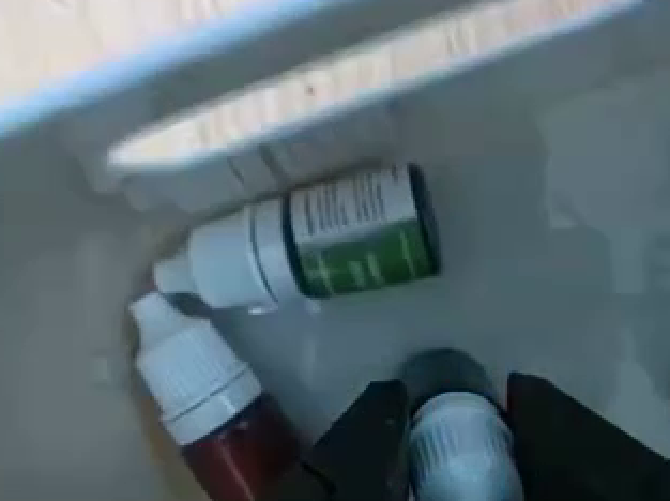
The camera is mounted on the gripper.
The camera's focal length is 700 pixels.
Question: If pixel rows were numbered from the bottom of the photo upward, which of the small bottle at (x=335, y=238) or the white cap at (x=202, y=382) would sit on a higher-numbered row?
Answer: The small bottle

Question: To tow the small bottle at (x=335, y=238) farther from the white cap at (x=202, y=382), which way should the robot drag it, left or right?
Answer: Right

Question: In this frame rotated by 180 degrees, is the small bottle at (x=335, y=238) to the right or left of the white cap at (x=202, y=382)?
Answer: Left

